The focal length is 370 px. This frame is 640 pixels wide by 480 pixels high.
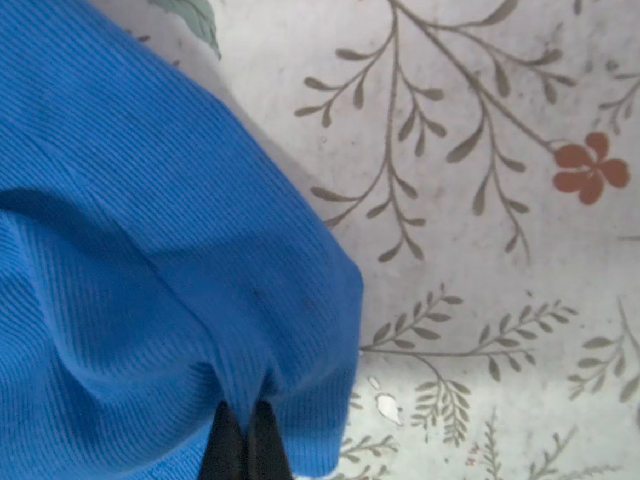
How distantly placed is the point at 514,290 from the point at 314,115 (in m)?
0.077

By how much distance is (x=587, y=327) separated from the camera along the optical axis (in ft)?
0.420

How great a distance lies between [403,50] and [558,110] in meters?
0.045

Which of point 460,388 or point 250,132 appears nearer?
point 250,132

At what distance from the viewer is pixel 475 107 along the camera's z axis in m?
0.112

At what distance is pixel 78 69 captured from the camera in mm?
89

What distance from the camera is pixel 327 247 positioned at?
0.113m

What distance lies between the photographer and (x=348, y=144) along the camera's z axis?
0.111 meters

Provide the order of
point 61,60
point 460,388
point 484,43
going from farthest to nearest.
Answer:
1. point 460,388
2. point 484,43
3. point 61,60

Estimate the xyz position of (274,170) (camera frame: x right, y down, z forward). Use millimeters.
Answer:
(-14, -20, 108)

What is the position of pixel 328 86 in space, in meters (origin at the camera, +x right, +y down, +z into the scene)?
(0.002, -0.042, 0.107)

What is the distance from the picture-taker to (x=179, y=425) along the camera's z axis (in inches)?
4.19

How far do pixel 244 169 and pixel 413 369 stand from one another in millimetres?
79

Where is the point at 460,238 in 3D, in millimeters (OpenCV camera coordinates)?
(40, -1, 119)

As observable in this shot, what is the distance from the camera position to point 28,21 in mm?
82

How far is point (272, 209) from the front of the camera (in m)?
0.109

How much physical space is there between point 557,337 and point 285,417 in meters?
0.084

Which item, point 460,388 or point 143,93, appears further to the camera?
point 460,388

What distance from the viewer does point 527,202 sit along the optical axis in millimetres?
119

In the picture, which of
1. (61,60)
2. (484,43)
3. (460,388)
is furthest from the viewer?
(460,388)

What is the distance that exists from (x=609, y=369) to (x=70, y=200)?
0.165m

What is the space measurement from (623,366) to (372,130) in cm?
9.9
